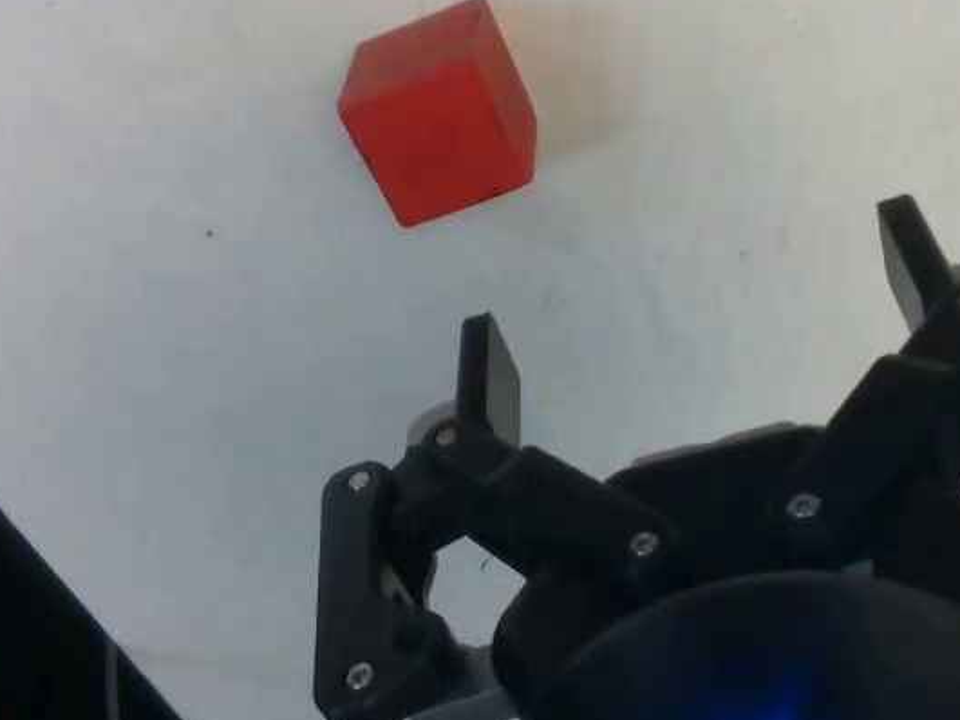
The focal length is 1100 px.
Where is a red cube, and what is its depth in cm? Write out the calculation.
Pixel: (438, 111)
Endpoints: (401, 26), (475, 205)
Apparent size = √((475 − 401)² + (205 − 26)²) = 194 px
True size ≈ 6.7 cm
Depth = focal length × true size / apparent size = 1100 × 6.7 / 194 = 38.0 cm
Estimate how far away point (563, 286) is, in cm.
45.9
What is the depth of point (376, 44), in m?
0.38
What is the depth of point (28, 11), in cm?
38.7
